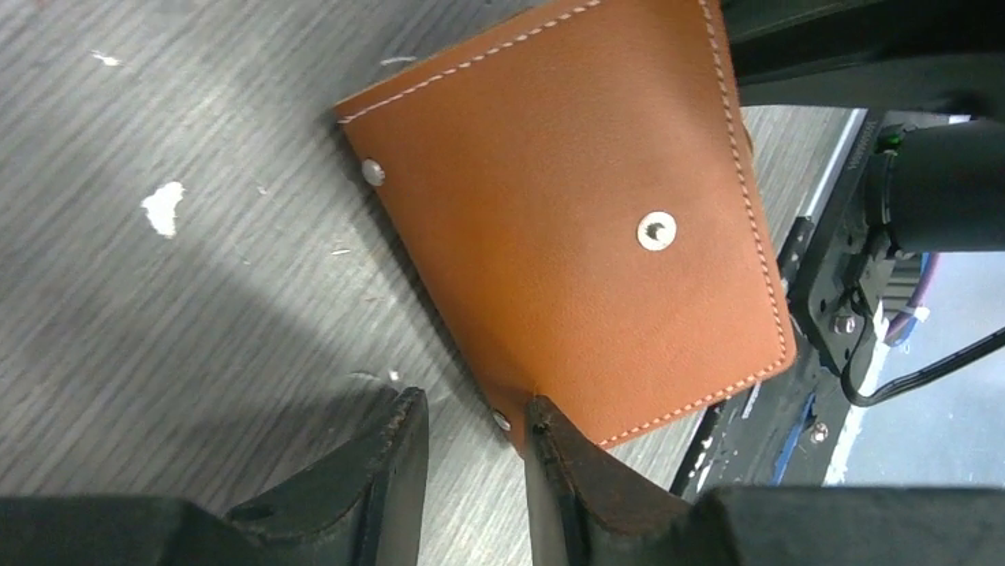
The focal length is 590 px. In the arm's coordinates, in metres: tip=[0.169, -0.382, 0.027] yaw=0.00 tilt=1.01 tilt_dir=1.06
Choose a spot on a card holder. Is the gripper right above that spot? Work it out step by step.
Card holder: pixel (553, 149)
Where the gripper would land: (447, 397)
Error right in the picture ≈ 0.000 m
Error up in the picture ≈ 0.057 m
Picture right, in the arm's axes = (cos(yaw), sin(yaw)) = (cos(0.00), sin(0.00)) = (1.000, 0.000)
Picture up, in the arm's axes = (-sin(yaw), cos(yaw)) = (0.000, 1.000)
Move = error right × picture right + error up × picture up = 0.000 × (1.000, 0.000) + 0.057 × (0.000, 1.000) = (0.000, 0.057) m
Goal = tip + move = (0.169, -0.382) + (0.000, 0.057) = (0.169, -0.325) m
Distance to move = √(0.000² + 0.057²) = 0.057 m
Lined up (within 0.02 m)? 0.057 ≥ 0.02, so no
